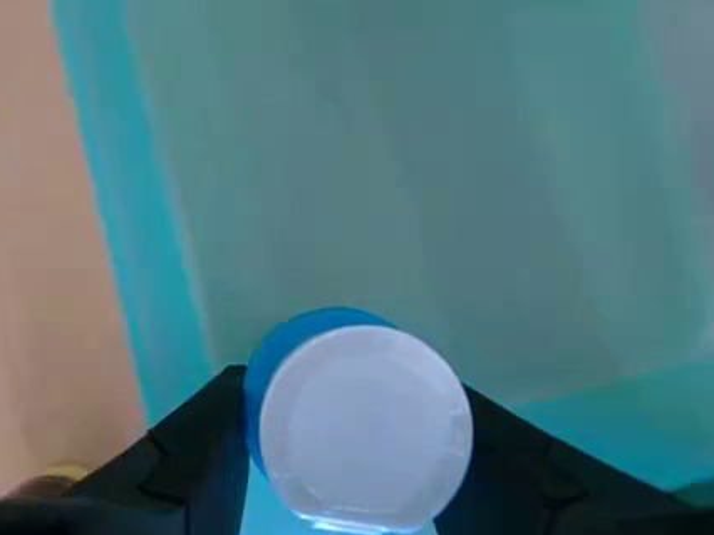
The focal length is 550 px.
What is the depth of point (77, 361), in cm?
17.5
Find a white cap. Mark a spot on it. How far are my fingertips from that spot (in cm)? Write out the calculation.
Where the fingertips would meet: pixel (339, 391), depth ≈ 10.9 cm
White cap: pixel (364, 421), depth ≈ 6.5 cm
Forward = object depth − fingertip depth = 6.5 − 10.9 = -4.4 cm
Right of the fingertips ≈ -0.1 cm
Down from the fingertips ≈ -0.4 cm
Distance = √(forward² + right² + down²) = √((-4.4)² + (-0.1)² + (-0.4)²) = 4.4 cm
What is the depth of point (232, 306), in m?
0.176
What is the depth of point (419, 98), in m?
0.179
